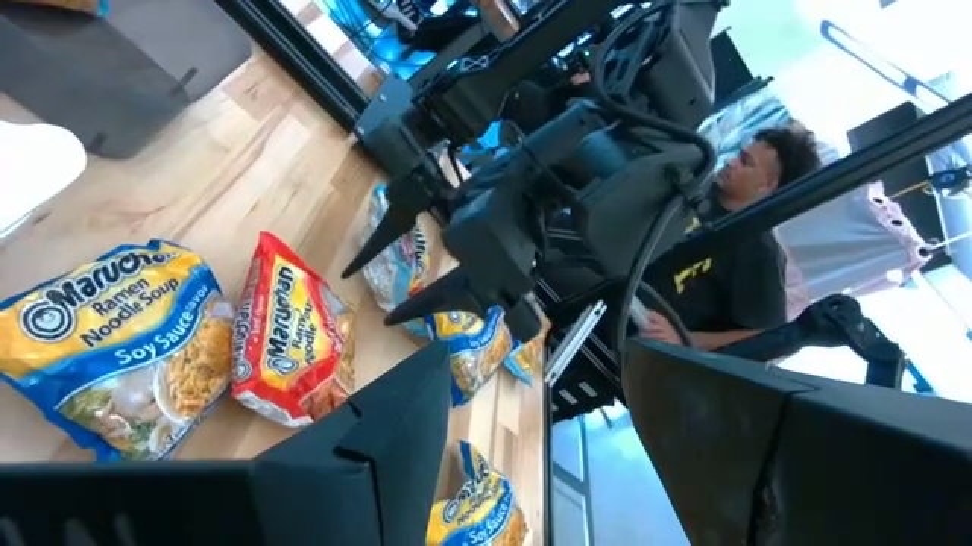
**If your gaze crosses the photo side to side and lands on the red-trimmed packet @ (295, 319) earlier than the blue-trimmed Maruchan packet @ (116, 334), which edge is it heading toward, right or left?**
left

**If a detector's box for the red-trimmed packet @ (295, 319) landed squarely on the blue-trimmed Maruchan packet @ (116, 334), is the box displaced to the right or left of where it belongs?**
left

